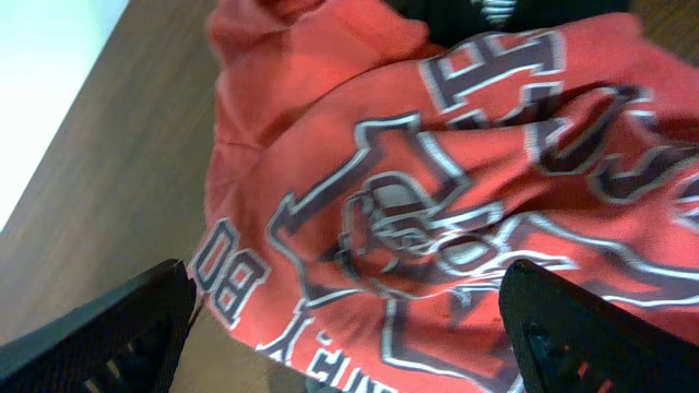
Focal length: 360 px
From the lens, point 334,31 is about 189 millimetres away.
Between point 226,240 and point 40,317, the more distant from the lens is point 40,317.
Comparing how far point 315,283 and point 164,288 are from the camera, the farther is point 315,283.
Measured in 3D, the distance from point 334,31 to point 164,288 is 155 millimetres.
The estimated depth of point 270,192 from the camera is 186 millimetres.
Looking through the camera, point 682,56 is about 190 millimetres away.
